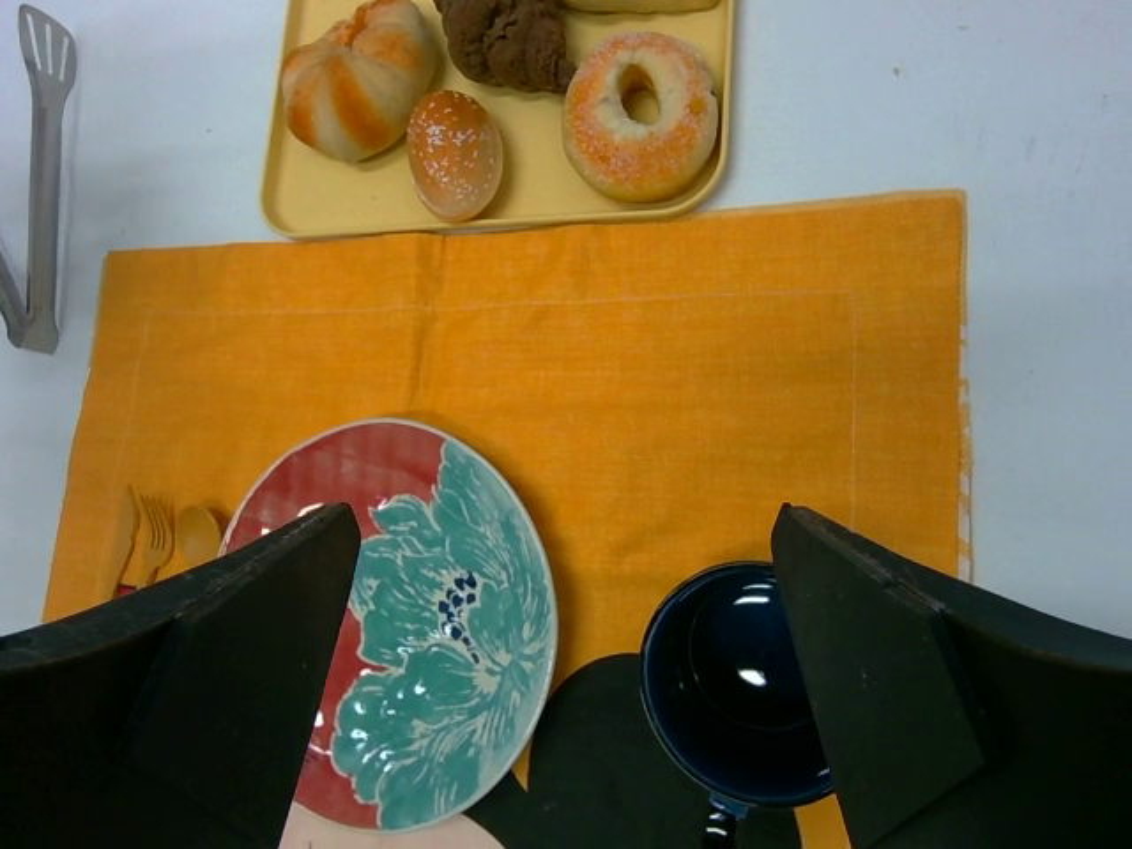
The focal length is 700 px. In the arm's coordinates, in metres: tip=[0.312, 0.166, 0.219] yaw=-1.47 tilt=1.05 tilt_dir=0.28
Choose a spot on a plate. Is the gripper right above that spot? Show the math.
Plate: at (443, 667)
Where the gripper would land: (694, 531)
Offset right in the image ~ -0.135 m
Offset up in the image ~ -0.072 m
Image right, in the arm's axes = (cos(yaw), sin(yaw)) = (cos(-1.47), sin(-1.47)) = (0.101, -0.995)
Image up, in the arm's axes = (-sin(yaw), cos(yaw)) = (0.995, 0.101)
Move = offset right * image right + offset up * image up = -0.135 * (0.101, -0.995) + (-0.072) * (0.995, 0.101) = (-0.085, 0.127) m
New position = tip + move = (0.312, 0.166) + (-0.085, 0.127) = (0.227, 0.293) m
Length of the move = sqrt((-0.085)**2 + 0.127**2) = 0.153 m
Lined up (within 0.02 m)? 0.153 >= 0.02, so no
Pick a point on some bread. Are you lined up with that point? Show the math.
Bread: at (356, 84)
Where the gripper would land: (694, 531)
Offset right in the image ~ -0.182 m
Offset up in the image ~ 0.260 m
Image right, in the arm's axes = (cos(yaw), sin(yaw)) = (cos(-1.47), sin(-1.47)) = (0.101, -0.995)
Image up, in the arm's axes = (-sin(yaw), cos(yaw)) = (0.995, 0.101)
Move = offset right * image right + offset up * image up = -0.182 * (0.101, -0.995) + 0.260 * (0.995, 0.101) = (0.240, 0.207) m
New position = tip + move = (0.312, 0.166) + (0.240, 0.207) = (0.552, 0.373) m
Length of the move = sqrt(0.240**2 + 0.207**2) = 0.317 m
Lined up (within 0.02 m)? 0.317 >= 0.02, so no
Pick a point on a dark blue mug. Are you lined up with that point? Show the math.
Dark blue mug: at (729, 711)
Where the gripper would land: (694, 531)
Offset right in the image ~ 0.015 m
Offset up in the image ~ -0.084 m
Image right, in the arm's axes = (cos(yaw), sin(yaw)) = (cos(-1.47), sin(-1.47)) = (0.101, -0.995)
Image up, in the arm's axes = (-sin(yaw), cos(yaw)) = (0.995, 0.101)
Move = offset right * image right + offset up * image up = 0.015 * (0.101, -0.995) + (-0.084) * (0.995, 0.101) = (-0.082, -0.023) m
New position = tip + move = (0.312, 0.166) + (-0.082, -0.023) = (0.230, 0.143) m
Length of the move = sqrt((-0.082)**2 + (-0.023)**2) = 0.085 m
Lined up (within 0.02 m)? 0.085 >= 0.02, so no
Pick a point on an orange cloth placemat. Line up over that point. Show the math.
Orange cloth placemat: at (665, 381)
Where the gripper would land: (694, 531)
Offset right in the image ~ -0.012 m
Offset up in the image ~ 0.079 m
Image right, in the arm's axes = (cos(yaw), sin(yaw)) = (cos(-1.47), sin(-1.47)) = (0.101, -0.995)
Image up, in the arm's axes = (-sin(yaw), cos(yaw)) = (0.995, 0.101)
Move = offset right * image right + offset up * image up = -0.012 * (0.101, -0.995) + 0.079 * (0.995, 0.101) = (0.077, 0.020) m
New position = tip + move = (0.312, 0.166) + (0.077, 0.020) = (0.389, 0.186) m
Length of the move = sqrt(0.077**2 + 0.020**2) = 0.080 m
Lined up to begin with (within 0.02 m)? 0.080 >= 0.02, so no
